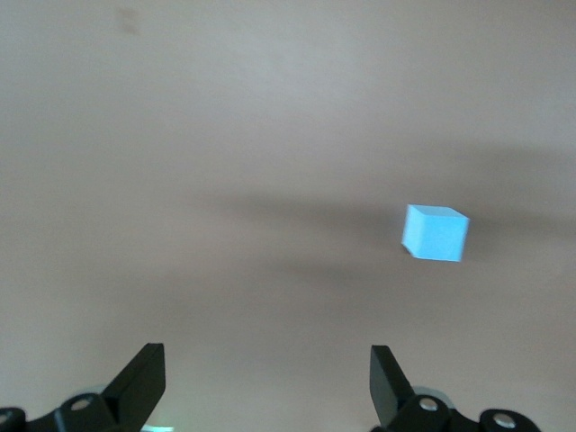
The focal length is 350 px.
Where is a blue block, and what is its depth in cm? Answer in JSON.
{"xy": [435, 229], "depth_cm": 43.5}
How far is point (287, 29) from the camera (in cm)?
43.6
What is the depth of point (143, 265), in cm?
52.3
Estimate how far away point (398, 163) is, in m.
0.478
